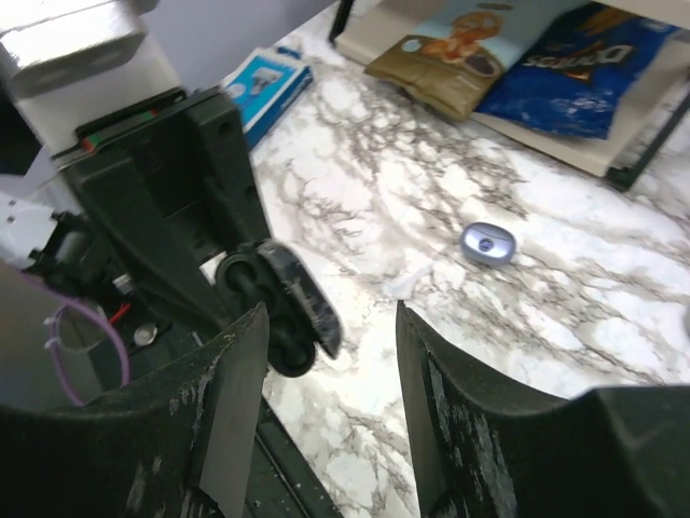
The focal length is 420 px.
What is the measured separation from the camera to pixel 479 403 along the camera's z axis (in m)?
0.066

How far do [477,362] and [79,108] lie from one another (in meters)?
0.167

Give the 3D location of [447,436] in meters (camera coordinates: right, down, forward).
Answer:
(0.018, 0.031, 0.074)

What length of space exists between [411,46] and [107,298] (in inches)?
21.83

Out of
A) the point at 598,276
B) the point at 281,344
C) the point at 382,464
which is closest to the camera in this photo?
the point at 281,344

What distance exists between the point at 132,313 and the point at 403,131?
1.486 feet

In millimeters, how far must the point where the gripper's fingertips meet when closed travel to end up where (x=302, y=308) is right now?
40

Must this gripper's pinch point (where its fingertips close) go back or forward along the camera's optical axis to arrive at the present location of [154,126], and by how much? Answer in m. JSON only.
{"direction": "forward", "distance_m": 0.021}

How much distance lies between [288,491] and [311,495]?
25 millimetres

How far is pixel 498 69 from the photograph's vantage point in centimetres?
54.7

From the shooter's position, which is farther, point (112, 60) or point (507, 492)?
point (112, 60)

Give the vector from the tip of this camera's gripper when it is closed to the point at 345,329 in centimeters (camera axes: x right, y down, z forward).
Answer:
(0.3, 6.1, 35.2)

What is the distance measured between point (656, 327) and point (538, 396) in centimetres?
46.8

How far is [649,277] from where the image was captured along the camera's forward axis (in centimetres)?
46.1

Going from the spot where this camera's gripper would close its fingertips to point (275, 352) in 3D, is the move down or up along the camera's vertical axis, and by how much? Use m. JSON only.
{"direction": "down", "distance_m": 0.023}

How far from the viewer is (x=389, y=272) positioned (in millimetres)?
523

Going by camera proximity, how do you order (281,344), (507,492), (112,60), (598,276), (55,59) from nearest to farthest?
1. (507,492)
2. (55,59)
3. (112,60)
4. (281,344)
5. (598,276)

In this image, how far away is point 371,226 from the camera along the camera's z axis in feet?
1.825

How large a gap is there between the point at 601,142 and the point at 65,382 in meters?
0.727

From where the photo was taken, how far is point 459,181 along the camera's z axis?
561 mm

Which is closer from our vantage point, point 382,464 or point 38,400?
point 382,464

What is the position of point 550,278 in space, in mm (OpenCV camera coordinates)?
(231, 20, 481)

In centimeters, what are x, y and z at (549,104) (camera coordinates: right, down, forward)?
(23.8, -18.6, 49.7)

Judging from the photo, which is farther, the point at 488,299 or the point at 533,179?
the point at 533,179

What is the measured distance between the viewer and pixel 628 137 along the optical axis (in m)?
0.503

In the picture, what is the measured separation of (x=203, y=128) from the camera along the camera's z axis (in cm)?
17.4

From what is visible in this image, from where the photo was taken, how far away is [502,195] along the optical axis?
54.0cm
